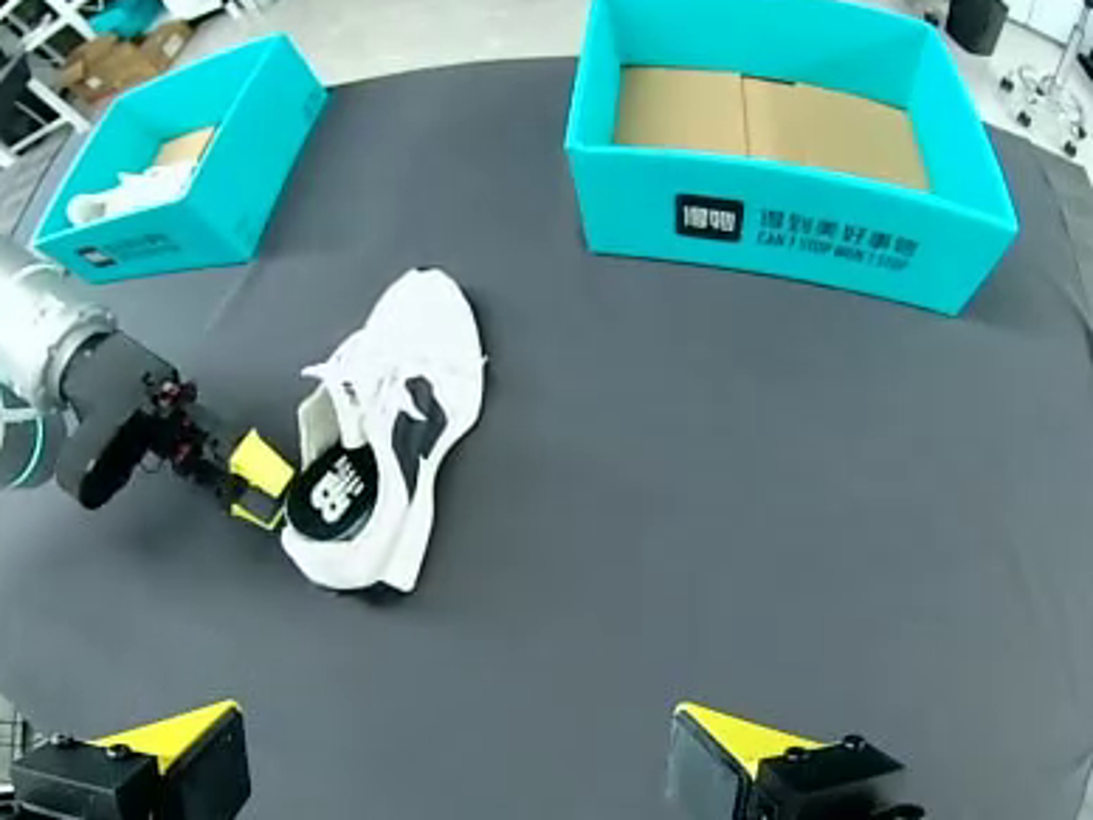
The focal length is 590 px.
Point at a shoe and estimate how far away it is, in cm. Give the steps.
Pixel: (401, 384)
Opposite edges: (301, 416), (457, 440)
Apparent size = sqrt((457 - 301)^2 + (440 - 416)^2) = 158 px
Physical size ≈ 13.0 cm
Depth = focal length * physical size / apparent size = 590 * 13.0 / 158 = 48.5 cm
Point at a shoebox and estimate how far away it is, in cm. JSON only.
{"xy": [770, 131], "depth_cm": 47.4}
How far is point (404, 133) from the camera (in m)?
0.621
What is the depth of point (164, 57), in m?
2.433
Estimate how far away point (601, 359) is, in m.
0.485
